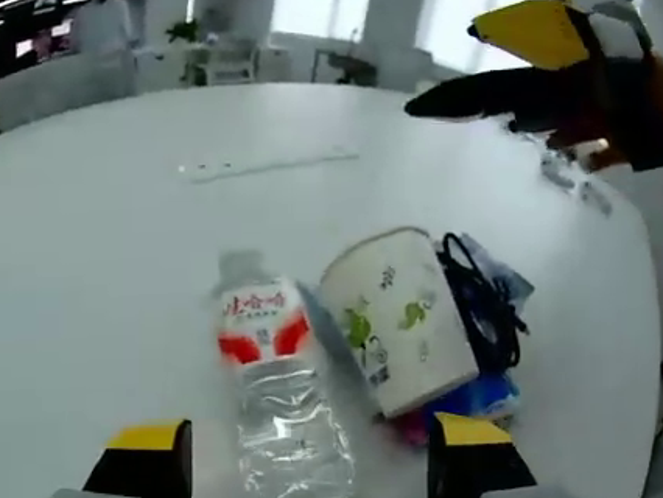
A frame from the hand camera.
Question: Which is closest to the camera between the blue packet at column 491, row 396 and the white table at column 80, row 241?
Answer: blue packet

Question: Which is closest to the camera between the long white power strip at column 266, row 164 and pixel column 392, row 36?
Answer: long white power strip at column 266, row 164

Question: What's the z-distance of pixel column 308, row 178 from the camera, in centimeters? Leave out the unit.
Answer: 41.4

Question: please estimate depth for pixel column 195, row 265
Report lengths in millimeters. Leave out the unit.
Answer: 251

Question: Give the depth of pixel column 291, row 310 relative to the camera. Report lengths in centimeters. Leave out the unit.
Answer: 15.8

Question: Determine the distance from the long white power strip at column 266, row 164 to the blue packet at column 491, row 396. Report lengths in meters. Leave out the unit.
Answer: 0.374

